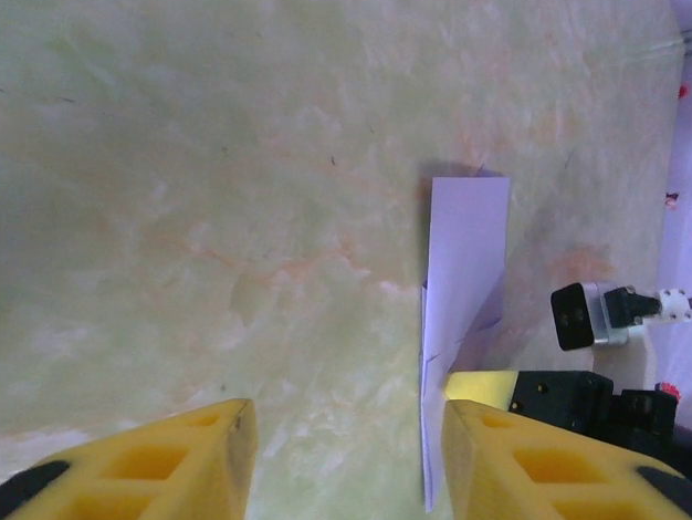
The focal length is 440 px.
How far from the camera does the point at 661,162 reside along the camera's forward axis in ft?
1.964

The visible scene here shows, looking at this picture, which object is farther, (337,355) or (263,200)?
(337,355)

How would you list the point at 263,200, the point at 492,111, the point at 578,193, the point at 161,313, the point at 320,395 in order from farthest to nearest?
1. the point at 578,193
2. the point at 492,111
3. the point at 320,395
4. the point at 263,200
5. the point at 161,313

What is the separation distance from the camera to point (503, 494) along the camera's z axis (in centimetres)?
6.1

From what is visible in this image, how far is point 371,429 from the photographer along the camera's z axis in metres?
0.227

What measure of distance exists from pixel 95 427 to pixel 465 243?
0.216 metres

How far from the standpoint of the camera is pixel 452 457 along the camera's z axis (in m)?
0.088

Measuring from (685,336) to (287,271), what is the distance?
2.286 ft

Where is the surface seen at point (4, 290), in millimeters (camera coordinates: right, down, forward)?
(-94, 8, 119)

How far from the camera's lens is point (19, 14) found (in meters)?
0.117

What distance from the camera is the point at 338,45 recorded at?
19.3cm

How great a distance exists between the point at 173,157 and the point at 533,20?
0.296m

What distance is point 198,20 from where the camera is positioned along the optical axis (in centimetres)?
14.9

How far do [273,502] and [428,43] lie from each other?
24.1 centimetres

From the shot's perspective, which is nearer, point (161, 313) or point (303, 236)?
point (161, 313)

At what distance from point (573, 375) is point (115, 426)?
217mm

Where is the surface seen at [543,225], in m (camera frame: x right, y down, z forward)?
(0.160, -0.028, 0.352)

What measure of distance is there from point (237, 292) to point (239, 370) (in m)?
0.031

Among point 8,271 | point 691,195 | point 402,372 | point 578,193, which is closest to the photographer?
point 8,271

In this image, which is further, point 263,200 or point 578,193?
point 578,193

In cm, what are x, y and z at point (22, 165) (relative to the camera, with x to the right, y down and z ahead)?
(-9.0, -2.6, 11.9)

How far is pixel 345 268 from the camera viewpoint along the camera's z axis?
20.6 centimetres

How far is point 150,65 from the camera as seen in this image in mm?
140
